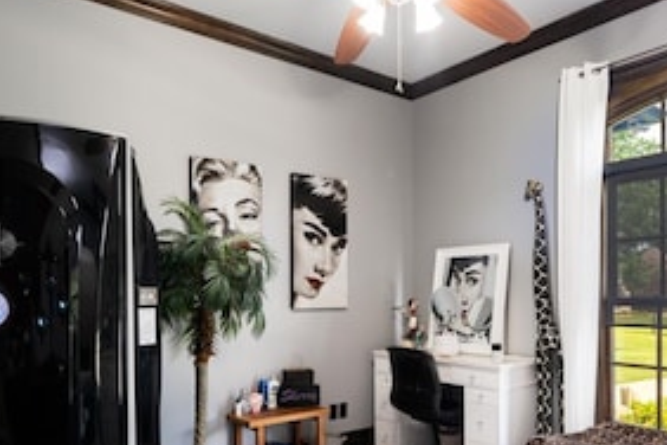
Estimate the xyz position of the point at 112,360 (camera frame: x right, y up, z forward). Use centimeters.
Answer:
(-90, -59, 241)

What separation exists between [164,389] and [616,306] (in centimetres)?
288

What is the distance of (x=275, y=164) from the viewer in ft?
14.0

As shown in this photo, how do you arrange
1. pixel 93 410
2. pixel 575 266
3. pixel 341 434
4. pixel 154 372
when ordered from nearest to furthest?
pixel 93 410 < pixel 154 372 < pixel 575 266 < pixel 341 434

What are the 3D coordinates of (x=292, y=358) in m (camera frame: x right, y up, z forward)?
(-0.28, -1.01, 4.14)

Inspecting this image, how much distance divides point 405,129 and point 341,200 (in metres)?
0.97

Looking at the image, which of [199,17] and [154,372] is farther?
[199,17]

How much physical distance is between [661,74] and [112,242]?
10.3ft

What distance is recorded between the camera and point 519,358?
3819 millimetres

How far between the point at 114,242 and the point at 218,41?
6.66 feet

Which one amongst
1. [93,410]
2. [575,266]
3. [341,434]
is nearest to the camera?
[93,410]

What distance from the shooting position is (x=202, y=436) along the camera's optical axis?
3332 mm

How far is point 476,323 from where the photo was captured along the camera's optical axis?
4127 millimetres

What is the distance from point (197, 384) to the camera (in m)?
3.36

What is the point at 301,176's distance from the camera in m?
4.36

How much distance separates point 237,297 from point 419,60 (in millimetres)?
2359

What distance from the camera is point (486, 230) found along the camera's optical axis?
428cm

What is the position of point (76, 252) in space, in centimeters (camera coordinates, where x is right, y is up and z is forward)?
(-100, -14, 238)

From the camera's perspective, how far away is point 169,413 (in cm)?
355

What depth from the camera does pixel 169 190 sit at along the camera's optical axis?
3771 millimetres

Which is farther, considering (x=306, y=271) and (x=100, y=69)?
(x=306, y=271)

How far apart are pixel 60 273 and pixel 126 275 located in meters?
0.25

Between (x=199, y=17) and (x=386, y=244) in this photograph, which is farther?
(x=386, y=244)
